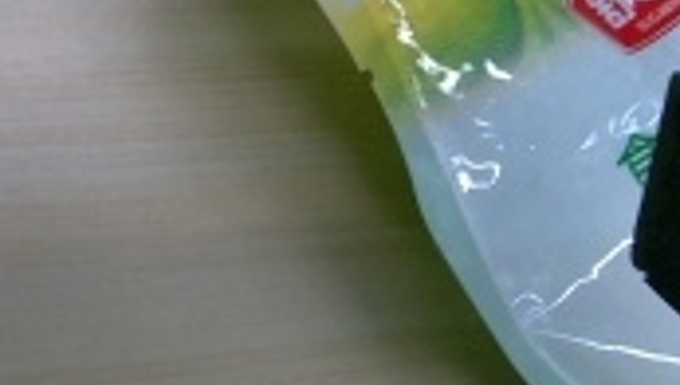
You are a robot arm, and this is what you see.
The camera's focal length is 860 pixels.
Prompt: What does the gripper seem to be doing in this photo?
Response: It seems to be reaching for or handling a shiny package lying on a table.

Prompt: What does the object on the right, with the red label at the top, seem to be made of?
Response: It seems to be made of glossy, flexible plastic.

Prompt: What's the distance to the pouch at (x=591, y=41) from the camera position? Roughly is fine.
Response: About 17 cm

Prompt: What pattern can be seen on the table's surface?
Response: Faint wood-grain streaks

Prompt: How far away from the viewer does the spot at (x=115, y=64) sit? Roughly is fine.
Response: About 16 cm

